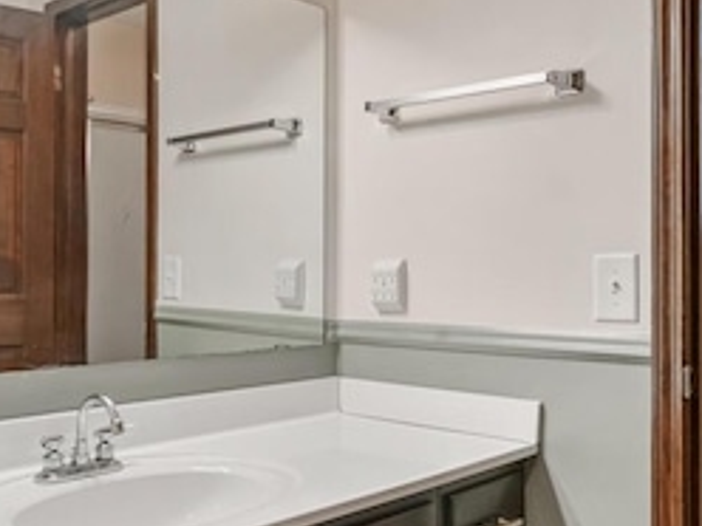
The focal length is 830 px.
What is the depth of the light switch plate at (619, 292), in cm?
158.8
